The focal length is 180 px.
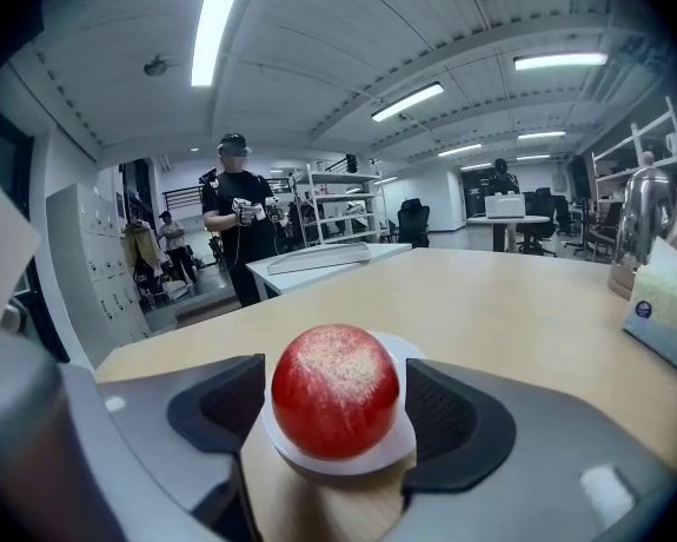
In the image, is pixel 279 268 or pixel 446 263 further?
pixel 279 268

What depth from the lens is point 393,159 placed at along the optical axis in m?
4.530

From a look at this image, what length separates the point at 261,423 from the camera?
0.372ft

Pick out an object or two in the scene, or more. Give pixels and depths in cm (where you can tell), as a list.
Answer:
- small white plate (347, 467)
- red apple (337, 392): 6.5 cm

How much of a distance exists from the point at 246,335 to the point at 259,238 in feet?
3.106

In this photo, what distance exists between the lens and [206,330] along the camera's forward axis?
0.287 metres

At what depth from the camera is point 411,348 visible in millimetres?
172

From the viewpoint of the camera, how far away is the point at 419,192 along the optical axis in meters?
4.997

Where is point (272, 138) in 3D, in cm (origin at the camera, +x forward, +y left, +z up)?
(264.6, 116.8, 238.4)

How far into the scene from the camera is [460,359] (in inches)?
5.66

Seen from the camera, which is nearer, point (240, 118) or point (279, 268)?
point (279, 268)

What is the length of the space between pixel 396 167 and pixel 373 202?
1.850m

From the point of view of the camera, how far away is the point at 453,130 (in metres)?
3.092

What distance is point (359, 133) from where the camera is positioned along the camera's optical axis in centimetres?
334.6

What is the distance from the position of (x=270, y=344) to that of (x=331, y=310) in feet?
0.380

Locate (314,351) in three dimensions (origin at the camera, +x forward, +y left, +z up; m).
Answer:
(0.078, 0.011, -0.038)

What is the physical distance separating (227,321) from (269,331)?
12.8 cm

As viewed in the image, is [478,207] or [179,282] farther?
[478,207]
